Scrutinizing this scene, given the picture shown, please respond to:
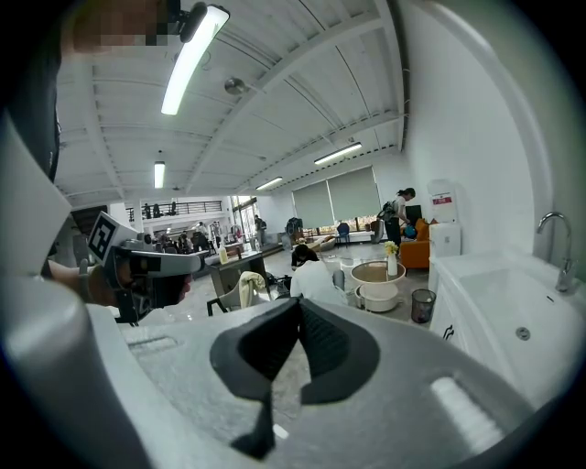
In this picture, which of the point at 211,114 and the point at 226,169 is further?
the point at 226,169

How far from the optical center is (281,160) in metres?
3.80

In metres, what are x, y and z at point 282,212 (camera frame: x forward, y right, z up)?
(6.730, -0.647, 0.895)

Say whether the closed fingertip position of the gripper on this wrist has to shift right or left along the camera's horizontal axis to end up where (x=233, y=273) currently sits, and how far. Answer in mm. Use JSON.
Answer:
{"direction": "left", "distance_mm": 947}

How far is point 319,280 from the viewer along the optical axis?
1.30m

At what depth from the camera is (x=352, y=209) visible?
502.9 centimetres

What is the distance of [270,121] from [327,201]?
153.63 inches

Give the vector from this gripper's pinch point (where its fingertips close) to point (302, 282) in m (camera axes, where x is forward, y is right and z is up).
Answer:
(1.247, 0.078, -0.479)

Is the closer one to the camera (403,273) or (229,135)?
(403,273)

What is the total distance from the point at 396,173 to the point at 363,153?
131.0 centimetres

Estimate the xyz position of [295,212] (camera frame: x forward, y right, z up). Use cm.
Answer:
(639.5, -1.6, 84.9)

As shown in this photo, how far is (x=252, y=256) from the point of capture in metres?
2.23

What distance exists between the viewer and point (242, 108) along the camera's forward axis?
56.22 inches

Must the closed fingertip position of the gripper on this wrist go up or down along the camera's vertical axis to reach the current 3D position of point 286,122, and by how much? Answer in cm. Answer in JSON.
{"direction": "up", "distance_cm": 208.3}

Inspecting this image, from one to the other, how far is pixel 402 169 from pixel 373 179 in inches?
40.94

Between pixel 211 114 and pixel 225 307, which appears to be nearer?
pixel 225 307

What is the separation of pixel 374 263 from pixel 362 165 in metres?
4.08

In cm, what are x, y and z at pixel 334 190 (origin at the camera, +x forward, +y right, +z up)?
(527.1, 154.8, 159.6)

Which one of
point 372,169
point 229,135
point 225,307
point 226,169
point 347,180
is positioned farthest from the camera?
point 347,180

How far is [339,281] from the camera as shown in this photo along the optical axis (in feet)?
4.68

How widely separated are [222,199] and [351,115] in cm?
569.4

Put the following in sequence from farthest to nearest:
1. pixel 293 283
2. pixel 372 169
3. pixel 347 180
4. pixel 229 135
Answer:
pixel 347 180 → pixel 372 169 → pixel 229 135 → pixel 293 283

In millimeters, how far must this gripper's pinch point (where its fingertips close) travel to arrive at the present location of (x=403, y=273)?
1633

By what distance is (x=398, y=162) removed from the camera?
3596mm

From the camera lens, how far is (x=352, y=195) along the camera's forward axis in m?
4.90

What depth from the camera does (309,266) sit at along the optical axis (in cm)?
140.6

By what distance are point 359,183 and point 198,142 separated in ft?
16.20
